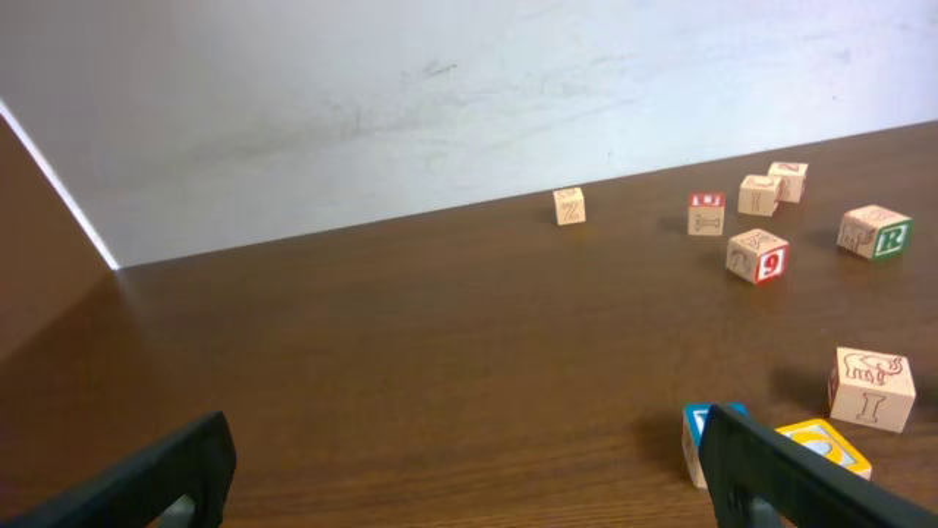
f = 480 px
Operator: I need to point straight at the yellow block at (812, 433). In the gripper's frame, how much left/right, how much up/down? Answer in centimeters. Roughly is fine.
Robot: right 17, then down 10
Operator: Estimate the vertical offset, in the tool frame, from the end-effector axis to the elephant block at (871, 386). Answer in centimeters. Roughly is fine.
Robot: down 9
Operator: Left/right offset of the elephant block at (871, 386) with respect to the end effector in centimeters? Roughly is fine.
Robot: right 21
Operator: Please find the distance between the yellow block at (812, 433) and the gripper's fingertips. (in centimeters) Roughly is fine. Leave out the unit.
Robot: 22
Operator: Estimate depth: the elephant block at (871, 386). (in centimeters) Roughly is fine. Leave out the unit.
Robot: 24
